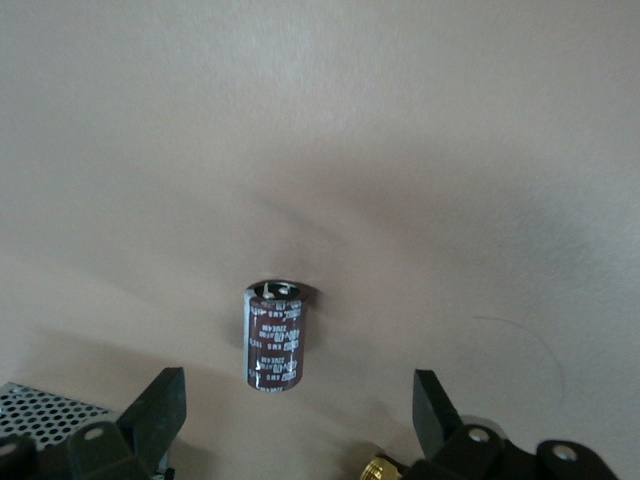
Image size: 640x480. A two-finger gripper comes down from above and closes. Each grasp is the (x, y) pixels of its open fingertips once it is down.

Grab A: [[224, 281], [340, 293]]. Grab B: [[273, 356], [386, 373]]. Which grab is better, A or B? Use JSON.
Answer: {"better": "A", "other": "finger_hits_object"}

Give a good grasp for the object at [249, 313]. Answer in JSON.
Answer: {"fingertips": [[233, 325], [331, 330]]}

